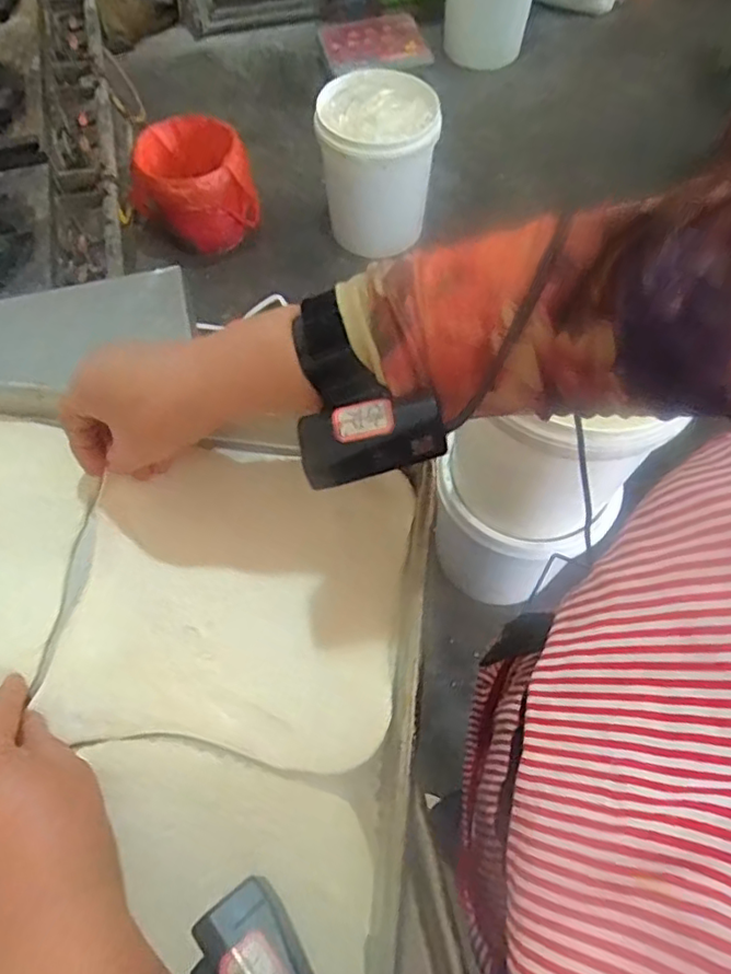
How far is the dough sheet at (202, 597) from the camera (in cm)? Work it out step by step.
Opposite edges: (46, 676), (390, 718)
Actual span ≈ 20.6 cm
Apparent span = sqrt((390 - 46)^2 + (718 - 676)^2) = 347 px
Focal length ≈ 640 px
Depth = focal length * actual span / apparent span = 640 * 20.6 / 347 = 38.0 cm
